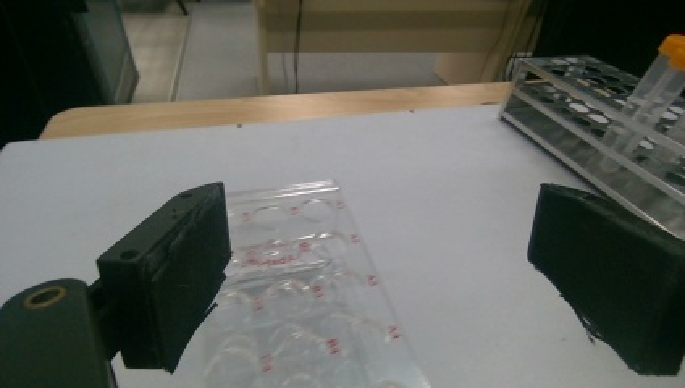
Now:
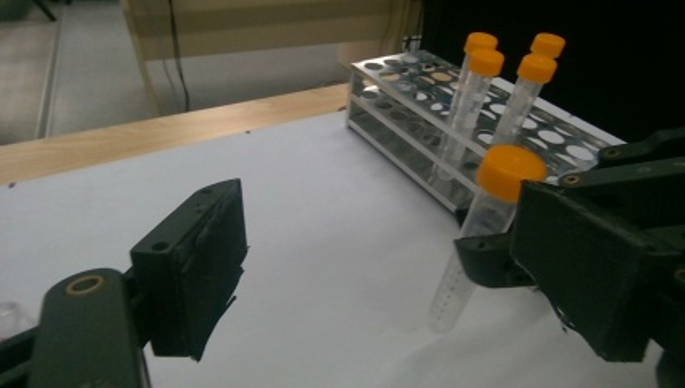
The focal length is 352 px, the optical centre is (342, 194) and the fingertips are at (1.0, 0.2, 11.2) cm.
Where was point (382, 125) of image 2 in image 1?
[544, 117]
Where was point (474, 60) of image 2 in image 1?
[678, 57]
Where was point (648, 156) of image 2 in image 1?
out of view
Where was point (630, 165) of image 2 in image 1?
out of view
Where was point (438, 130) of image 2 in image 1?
[612, 124]
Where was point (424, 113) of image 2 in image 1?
[601, 107]
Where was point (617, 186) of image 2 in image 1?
out of view
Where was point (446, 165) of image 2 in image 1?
[617, 155]
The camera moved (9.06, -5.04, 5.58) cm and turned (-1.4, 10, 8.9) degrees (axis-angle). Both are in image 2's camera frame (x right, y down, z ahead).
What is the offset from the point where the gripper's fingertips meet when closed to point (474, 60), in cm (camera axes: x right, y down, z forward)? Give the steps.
In image 1: (678, 57)
Lens distortion: small
Corrected for the turn = (678, 57) rotated by (1.4, -10, -8.9) degrees = (558, 25)
Parallax in x = 558 - 474 = 84 px
Pixels from centre = 558 - 342 = 216 px
Depth = (focal length · move right - pixels from centre · move ahead) / parallax = (352 · 9.06 - 216 · 5.58) / 84 = (3189.12 - 1205.28) / 84 = 1983.84 / 84 = 23.6 cm
Right of the camera = (x - centre x) · depth / focal length = (474 - 342) · 23.6 / 352 = 8.9 cm
Down from the camera = (y - centre y) · depth / focal length = (60 - 194) · 23.6 / 352 = -9.0 cm
From the fingertips = (right, down, depth) - fingertips = (8.9, -9.0, 23.6) - (1.0, 0.2, 11.2) = (7.9, -9.2, 12.4) cm
Would the fingertips close on that exact spot? no
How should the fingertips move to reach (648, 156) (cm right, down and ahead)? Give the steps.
In image 1: out of view, so can't triangulate
Depth by eye ≈ 13.7 cm
Right of the camera ≈ 12.1 cm
Down from the camera ≈ -1.5 cm
From the fingertips = (right, down, depth) - fingertips = (12.1, -1.5, 13.7) - (1.0, 0.2, 11.2) = (11.1, -1.7, 2.5) cm
Would the fingertips close on that exact spot? no
